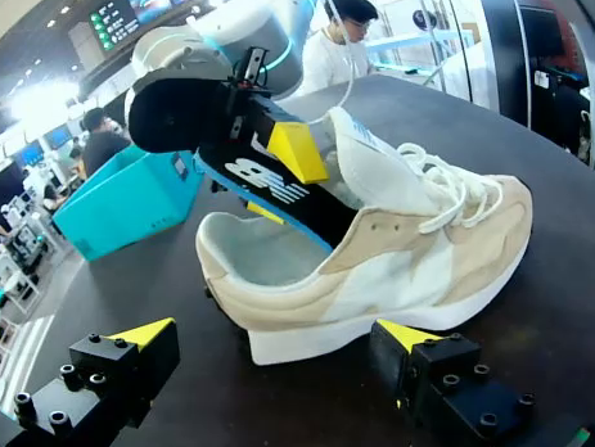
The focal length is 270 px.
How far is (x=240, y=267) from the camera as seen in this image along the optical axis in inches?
7.12

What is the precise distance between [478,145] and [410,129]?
14.4cm

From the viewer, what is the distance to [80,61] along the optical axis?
394.4 centimetres

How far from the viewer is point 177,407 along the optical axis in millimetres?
187

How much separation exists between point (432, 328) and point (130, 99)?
10.91 inches

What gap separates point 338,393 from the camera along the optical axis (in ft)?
0.56

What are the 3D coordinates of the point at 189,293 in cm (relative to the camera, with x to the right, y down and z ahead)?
(-13.1, 8.7, 30.8)

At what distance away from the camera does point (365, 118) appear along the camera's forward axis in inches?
22.03

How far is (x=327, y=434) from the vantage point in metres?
0.15

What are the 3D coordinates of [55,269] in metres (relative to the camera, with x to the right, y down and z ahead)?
(-3.481, 0.685, 2.746)

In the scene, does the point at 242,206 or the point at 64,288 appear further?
the point at 64,288

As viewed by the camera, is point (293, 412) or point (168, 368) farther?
point (293, 412)

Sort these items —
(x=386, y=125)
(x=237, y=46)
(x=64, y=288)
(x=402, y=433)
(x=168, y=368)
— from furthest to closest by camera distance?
(x=64, y=288), (x=386, y=125), (x=237, y=46), (x=402, y=433), (x=168, y=368)

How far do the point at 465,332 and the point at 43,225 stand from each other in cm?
499.7

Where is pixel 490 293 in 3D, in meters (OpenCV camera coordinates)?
(0.145, 0.052, 0.161)

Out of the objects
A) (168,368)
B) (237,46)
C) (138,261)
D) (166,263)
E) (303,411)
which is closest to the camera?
(168,368)

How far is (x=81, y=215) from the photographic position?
41.5cm

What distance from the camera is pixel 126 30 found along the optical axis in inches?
159.88

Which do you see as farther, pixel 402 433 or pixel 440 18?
pixel 440 18

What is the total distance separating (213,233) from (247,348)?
117 mm

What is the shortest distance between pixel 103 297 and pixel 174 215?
19.8 cm

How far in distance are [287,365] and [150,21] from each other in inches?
271.22

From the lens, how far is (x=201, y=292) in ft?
1.00
